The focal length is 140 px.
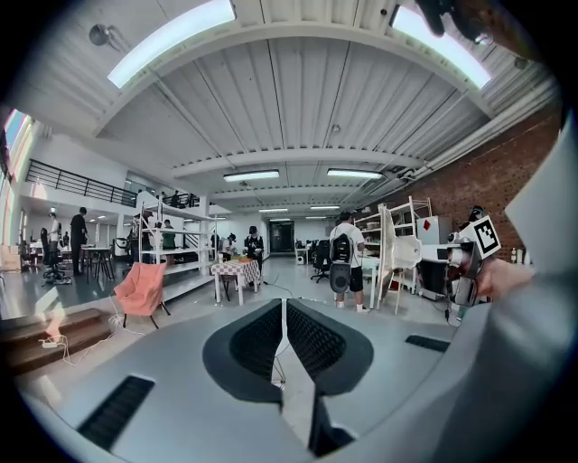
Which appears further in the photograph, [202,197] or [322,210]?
[322,210]

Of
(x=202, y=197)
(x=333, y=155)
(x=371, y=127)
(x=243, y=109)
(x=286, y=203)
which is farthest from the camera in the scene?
(x=286, y=203)

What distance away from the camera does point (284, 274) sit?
14.721 feet

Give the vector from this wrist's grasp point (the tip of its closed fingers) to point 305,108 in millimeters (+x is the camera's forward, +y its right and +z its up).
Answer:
(1316, 243, 1647)

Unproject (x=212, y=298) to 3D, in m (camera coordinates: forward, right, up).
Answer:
(2.439, -1.522, -1.412)

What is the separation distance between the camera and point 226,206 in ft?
16.840

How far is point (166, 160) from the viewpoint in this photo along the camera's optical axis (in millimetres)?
2095

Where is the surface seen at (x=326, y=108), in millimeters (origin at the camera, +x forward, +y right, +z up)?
(1403, 526, 1602)

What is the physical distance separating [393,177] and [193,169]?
462.2cm

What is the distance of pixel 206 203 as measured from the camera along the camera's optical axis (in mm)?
3885

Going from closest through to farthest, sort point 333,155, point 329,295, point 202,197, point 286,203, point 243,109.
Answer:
1. point 243,109
2. point 333,155
3. point 329,295
4. point 202,197
5. point 286,203

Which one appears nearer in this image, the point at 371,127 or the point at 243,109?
the point at 243,109

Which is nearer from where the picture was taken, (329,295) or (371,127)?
(371,127)

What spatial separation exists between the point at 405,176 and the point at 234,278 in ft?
14.545

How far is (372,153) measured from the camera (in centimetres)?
222.5

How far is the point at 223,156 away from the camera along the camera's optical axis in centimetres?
235.8

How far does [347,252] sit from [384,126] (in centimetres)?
207.3

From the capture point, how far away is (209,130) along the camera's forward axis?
5.394 ft

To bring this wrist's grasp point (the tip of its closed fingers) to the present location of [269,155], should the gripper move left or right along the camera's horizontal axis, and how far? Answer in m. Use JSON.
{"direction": "left", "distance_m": 0.320}

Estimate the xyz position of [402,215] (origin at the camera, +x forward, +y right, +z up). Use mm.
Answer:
(3062, 3169, 407)

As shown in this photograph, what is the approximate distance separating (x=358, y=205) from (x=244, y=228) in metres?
4.823

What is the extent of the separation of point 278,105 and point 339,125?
95.6cm

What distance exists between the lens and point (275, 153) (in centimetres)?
231.0

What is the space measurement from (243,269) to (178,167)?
2.683 m

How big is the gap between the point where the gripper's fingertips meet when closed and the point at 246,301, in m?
2.815

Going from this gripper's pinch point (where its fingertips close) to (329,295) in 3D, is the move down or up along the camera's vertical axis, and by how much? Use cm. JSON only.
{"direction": "down", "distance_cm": 131.7}

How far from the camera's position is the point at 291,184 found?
4057mm
